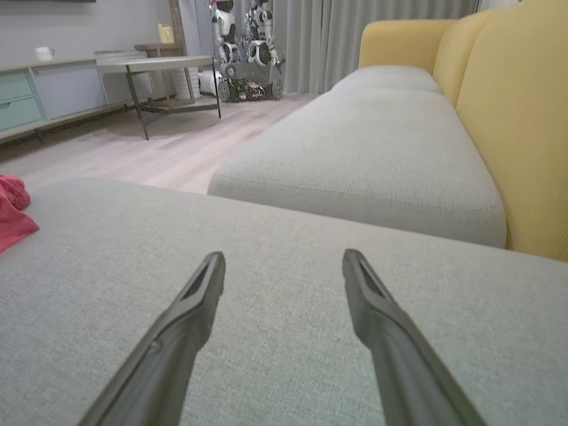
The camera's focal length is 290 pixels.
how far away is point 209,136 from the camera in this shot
About 2.08 m.

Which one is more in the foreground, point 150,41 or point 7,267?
Point 7,267.

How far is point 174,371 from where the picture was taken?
About 0.06 m.

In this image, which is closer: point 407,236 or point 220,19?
Point 407,236.

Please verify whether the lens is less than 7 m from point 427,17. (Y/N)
Y.

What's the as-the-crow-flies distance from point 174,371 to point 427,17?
About 3.78 m.

